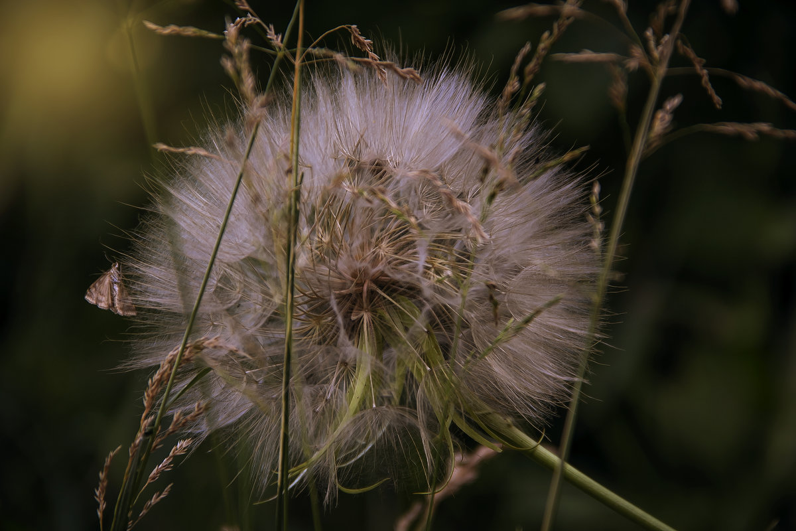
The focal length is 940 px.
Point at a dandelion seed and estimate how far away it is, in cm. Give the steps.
Position in the image: (373, 279)
Edges: (140, 346), (592, 227)
Size in the image = √((592 - 140)² + (346 - 227)²) = 467 px
Physical size ≈ 8.4 cm
Distance = focal length · physical size / size in the image = 940 · 8.4 / 467 = 16.9 cm
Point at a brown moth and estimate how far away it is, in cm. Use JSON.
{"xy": [111, 292], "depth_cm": 16.0}
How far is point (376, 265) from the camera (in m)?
0.17
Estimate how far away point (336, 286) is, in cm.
16.9
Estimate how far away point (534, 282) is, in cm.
16.9
